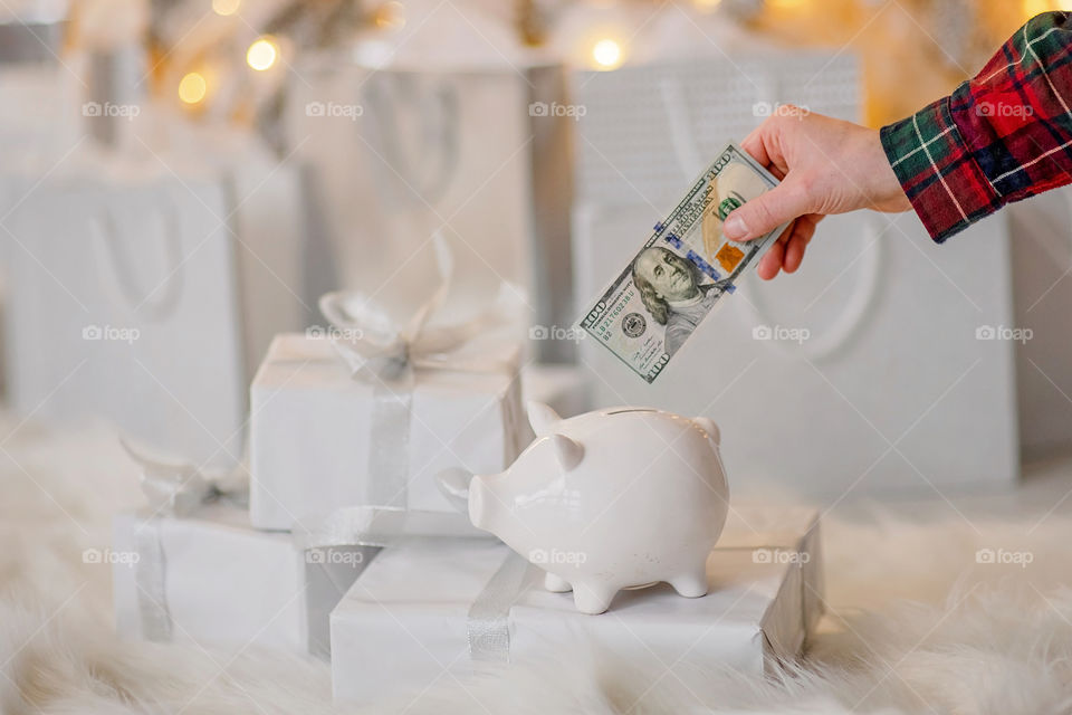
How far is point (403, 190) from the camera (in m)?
2.649
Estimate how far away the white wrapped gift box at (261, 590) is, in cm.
181.2
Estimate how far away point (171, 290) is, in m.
2.399
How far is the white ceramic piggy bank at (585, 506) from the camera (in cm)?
168.7
